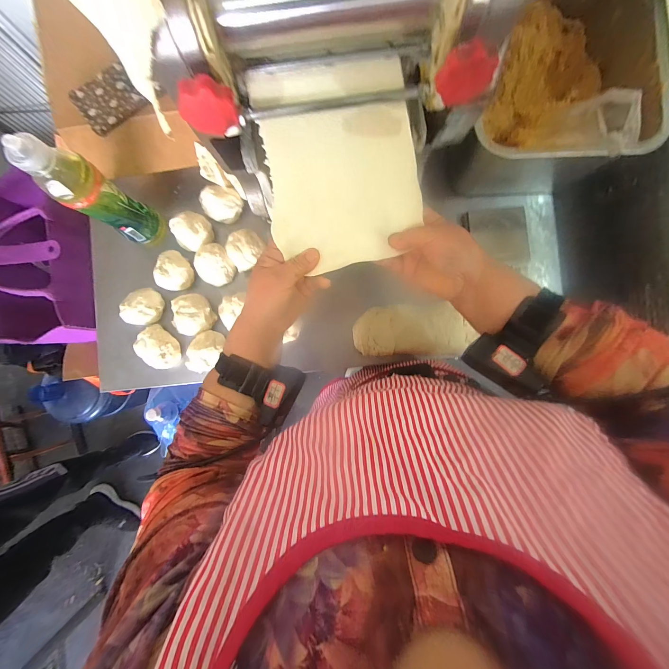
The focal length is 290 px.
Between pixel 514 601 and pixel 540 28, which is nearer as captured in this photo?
pixel 514 601

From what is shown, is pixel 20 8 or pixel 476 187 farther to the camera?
pixel 20 8

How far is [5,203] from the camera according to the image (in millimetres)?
594

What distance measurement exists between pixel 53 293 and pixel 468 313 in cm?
71.4

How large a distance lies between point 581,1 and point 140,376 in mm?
987

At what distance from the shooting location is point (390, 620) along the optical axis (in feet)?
0.460

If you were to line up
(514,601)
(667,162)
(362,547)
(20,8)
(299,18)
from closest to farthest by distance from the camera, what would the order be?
(514,601)
(362,547)
(299,18)
(667,162)
(20,8)

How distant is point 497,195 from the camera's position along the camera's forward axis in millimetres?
529

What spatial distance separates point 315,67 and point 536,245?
46.4 cm

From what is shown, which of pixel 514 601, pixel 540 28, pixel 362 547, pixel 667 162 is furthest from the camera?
pixel 540 28

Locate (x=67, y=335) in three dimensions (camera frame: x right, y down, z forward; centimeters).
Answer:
(-52.9, 0.1, 57.8)

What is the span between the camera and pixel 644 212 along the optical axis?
468mm

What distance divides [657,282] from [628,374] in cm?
35.5

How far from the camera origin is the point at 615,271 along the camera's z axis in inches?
20.94

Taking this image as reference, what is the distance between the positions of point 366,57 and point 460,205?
1.072ft

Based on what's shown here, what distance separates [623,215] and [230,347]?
2.233 ft

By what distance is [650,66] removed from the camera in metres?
0.399

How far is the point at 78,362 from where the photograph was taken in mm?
702

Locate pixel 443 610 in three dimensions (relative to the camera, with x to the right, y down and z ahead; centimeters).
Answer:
(5.1, 12.8, 13.6)

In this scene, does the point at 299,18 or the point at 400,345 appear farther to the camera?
the point at 400,345

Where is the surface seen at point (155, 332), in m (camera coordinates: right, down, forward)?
(-0.311, -0.004, 0.508)

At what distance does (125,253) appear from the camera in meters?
0.556

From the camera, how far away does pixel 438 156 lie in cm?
55.8
